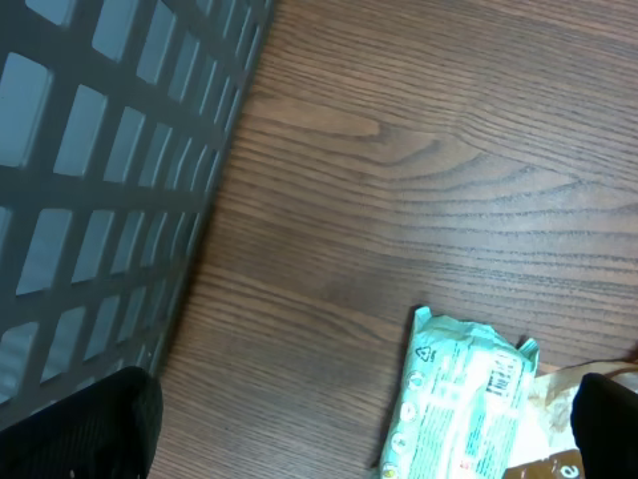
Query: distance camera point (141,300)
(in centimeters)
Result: 21.1 cm
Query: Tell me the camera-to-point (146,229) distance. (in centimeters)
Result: 19.3 cm
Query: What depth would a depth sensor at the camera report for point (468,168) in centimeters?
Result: 27.1 cm
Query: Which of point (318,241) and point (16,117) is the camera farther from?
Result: point (318,241)
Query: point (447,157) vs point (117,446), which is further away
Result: point (447,157)
